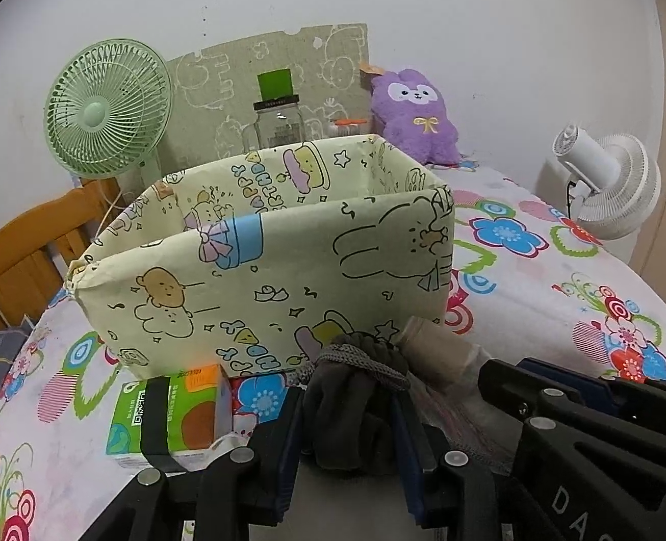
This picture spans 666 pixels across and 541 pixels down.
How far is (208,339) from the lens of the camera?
0.492 ft

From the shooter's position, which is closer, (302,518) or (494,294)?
(302,518)

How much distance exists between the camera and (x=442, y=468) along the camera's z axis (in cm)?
6.2

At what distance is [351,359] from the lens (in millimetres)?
116

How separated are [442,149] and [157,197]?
17.12 inches

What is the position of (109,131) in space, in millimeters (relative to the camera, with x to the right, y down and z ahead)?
(-304, -204, 319)

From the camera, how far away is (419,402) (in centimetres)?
11.8

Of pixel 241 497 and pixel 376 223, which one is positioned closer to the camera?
pixel 241 497

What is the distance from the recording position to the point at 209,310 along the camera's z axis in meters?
0.140

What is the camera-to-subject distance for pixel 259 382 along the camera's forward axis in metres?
0.173

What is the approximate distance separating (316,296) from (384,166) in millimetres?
119

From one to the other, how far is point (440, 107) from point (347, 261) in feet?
1.599

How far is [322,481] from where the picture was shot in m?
0.119

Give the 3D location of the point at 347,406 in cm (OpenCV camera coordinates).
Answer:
(0.5, 4.7, 10.2)

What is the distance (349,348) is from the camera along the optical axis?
121mm

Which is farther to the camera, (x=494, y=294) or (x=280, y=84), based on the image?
(x=280, y=84)

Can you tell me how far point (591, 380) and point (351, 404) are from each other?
0.095 meters

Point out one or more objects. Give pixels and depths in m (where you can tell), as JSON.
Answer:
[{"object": "jar", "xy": [278, 123], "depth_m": 0.439}, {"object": "tissue pack", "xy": [175, 419], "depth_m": 0.129}, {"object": "box", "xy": [261, 261], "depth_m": 0.129}, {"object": "fan", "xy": [106, 113]}, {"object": "plush toy", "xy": [417, 116], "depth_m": 0.470}, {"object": "bed", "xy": [547, 286], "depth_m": 0.209}]
